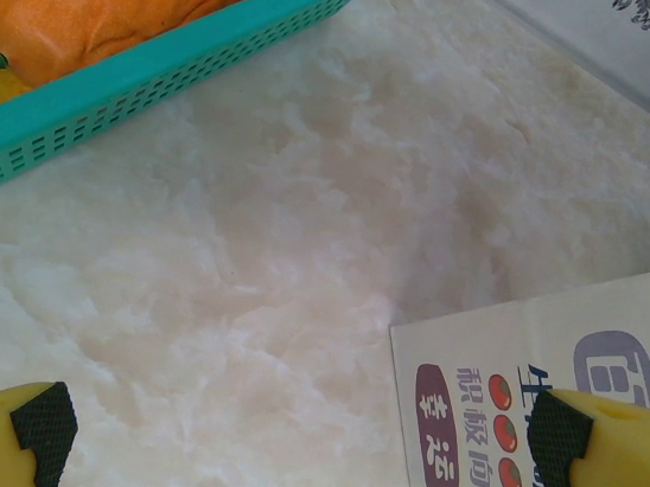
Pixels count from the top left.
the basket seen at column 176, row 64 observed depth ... 17.3 cm
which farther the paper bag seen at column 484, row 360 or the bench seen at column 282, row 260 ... the bench
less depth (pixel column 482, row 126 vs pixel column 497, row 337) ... pixel column 497, row 337
